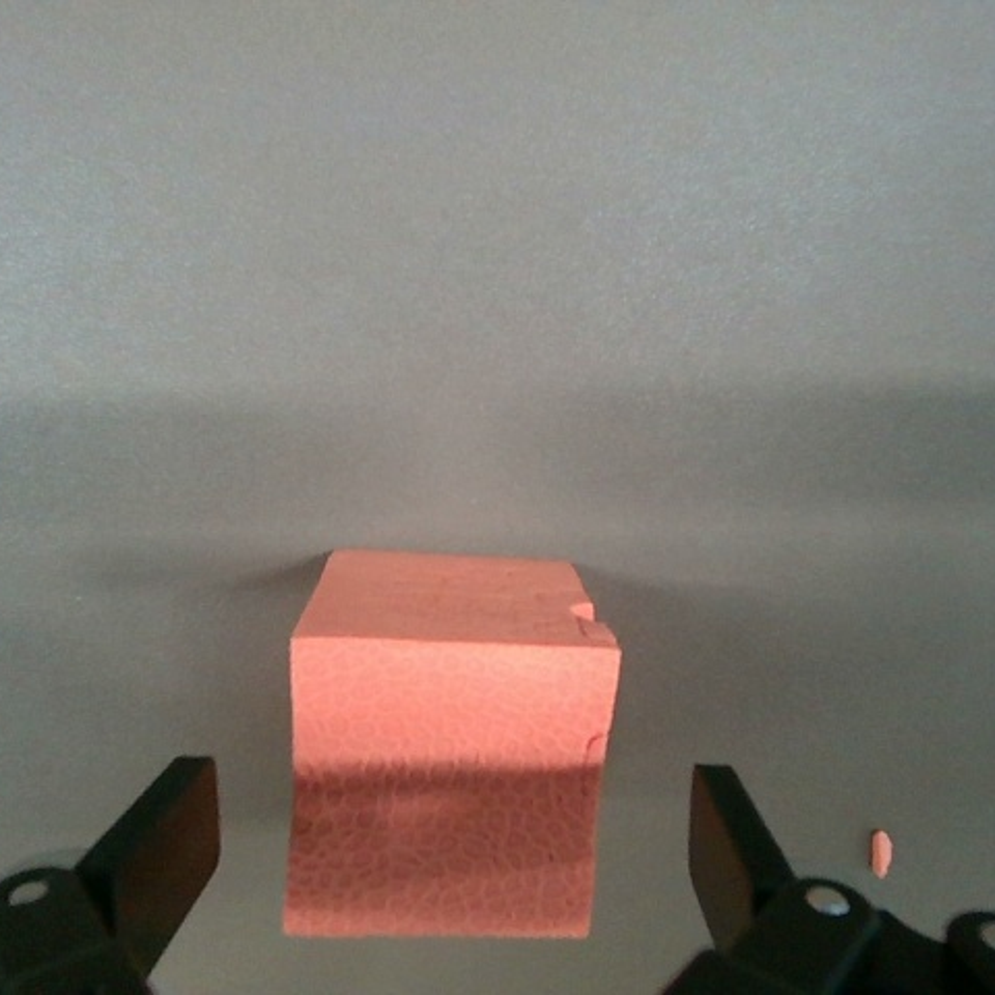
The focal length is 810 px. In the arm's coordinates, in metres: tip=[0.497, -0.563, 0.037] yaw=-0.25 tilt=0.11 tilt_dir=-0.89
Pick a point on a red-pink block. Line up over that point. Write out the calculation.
Red-pink block: at (455, 678)
Spot straight below the gripper: (455, 810)
Error right in the picture ~ 0.001 m
Error up in the picture ~ 0.036 m
Picture right, in the arm's axes = (cos(yaw), sin(yaw)) = (cos(-0.25), sin(-0.25)) = (0.969, -0.247)
Picture up, in the arm's axes = (-sin(yaw), cos(yaw)) = (0.247, 0.969)
Move = error right * picture right + error up * picture up = 0.001 * (0.969, -0.247) + 0.036 * (0.247, 0.969) = (0.010, 0.035) m
New position = tip + move = (0.497, -0.563) + (0.010, 0.035) = (0.507, -0.528) m
Distance to move = sqrt(0.010**2 + 0.035**2) = 0.036 m
Lined up to begin with (within 0.02 m)? 0.036 >= 0.02, so no
